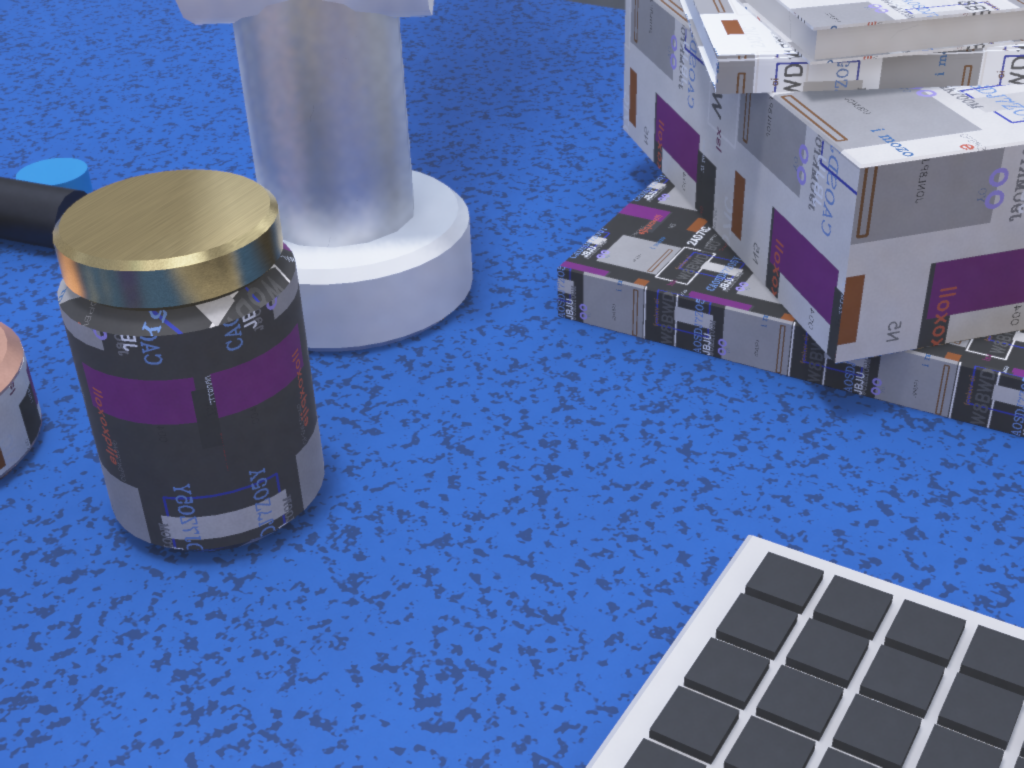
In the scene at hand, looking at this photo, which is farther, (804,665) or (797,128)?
(797,128)

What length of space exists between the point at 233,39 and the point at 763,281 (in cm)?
45.4

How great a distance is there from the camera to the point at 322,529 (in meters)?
0.39

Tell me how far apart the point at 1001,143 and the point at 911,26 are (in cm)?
5.4

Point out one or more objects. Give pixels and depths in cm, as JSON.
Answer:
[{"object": "jar", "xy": [191, 356], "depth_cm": 34.2}]

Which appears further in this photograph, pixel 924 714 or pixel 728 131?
pixel 728 131

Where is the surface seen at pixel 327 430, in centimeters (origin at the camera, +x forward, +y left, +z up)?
(43.6, 6.3, -1.6)

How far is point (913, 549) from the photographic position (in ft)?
1.24

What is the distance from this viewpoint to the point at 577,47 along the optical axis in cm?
75.7

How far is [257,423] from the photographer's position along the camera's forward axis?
36.2cm

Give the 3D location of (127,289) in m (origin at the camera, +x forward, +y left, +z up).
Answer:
(0.332, 0.100, 0.025)

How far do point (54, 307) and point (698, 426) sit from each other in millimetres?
265

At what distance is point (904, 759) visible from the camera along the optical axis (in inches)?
11.53

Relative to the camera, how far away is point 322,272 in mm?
460

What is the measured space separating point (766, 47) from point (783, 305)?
89 millimetres

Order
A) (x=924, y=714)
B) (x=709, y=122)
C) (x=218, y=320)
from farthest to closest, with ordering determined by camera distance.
(x=709, y=122)
(x=218, y=320)
(x=924, y=714)

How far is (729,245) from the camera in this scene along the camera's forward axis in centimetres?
49.0

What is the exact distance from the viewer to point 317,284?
0.46 meters
